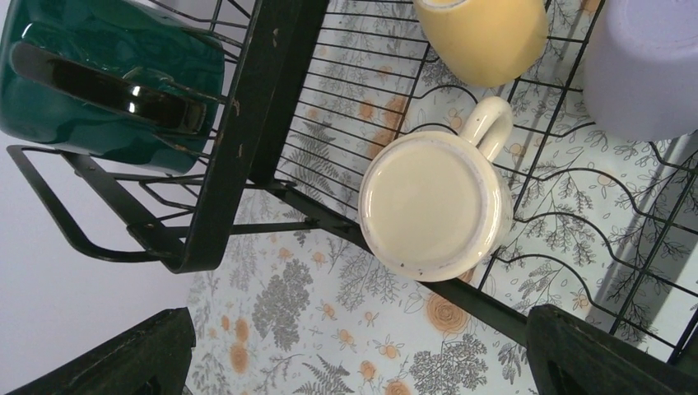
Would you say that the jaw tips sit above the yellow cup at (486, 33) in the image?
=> No.
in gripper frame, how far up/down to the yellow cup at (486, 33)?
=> 7.1 centimetres up.
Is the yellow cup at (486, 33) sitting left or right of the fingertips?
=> Right.
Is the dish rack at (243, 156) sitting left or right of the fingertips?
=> Left.
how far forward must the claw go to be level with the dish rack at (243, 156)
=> Roughly 6.9 centimetres.
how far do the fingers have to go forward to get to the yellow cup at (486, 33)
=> Roughly 18.2 centimetres.
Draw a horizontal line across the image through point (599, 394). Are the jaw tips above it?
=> Yes.
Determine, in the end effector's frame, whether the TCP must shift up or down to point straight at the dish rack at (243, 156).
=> Up.
